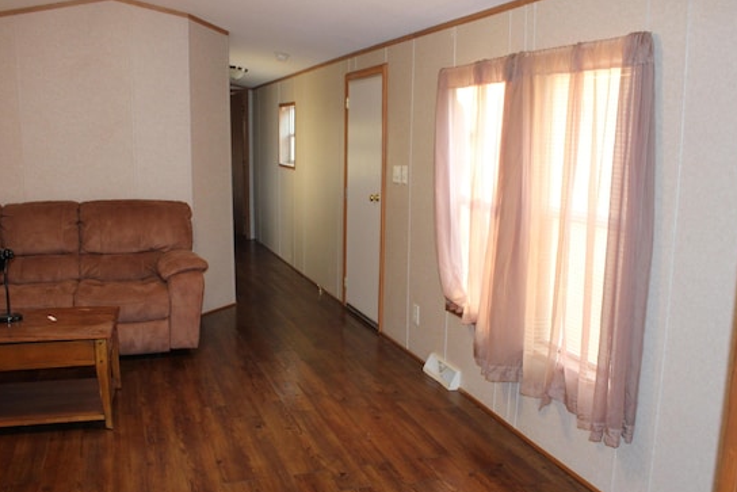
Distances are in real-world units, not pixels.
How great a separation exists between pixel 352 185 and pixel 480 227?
7.76ft

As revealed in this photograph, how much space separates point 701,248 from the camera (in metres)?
2.29

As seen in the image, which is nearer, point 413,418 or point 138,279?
point 413,418

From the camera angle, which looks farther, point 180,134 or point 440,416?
point 180,134

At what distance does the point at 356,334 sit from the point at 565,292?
8.49 feet

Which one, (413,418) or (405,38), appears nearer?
(413,418)

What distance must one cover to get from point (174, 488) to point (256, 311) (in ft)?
9.91

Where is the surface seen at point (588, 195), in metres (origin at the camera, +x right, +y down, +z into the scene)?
(0.86, -0.20, 2.65)

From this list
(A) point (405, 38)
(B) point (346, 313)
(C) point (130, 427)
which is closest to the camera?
(C) point (130, 427)

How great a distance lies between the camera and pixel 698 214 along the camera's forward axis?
2.29m

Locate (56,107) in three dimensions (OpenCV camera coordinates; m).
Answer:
(-2.33, -1.03, 5.01)

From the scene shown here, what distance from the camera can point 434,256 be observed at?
14.0 ft

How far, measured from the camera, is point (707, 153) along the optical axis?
225cm

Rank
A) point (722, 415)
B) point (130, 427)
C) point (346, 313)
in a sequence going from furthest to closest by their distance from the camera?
point (346, 313) → point (130, 427) → point (722, 415)

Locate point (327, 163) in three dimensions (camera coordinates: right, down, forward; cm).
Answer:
(-39, -79, 643)

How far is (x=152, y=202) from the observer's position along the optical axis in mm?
5027

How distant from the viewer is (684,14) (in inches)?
91.4

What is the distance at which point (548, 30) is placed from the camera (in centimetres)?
307

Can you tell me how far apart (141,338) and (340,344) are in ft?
4.57

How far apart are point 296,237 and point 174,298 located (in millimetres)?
3249

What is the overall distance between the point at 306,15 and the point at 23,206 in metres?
2.41

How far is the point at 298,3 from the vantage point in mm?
4182

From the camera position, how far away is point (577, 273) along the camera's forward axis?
2778mm
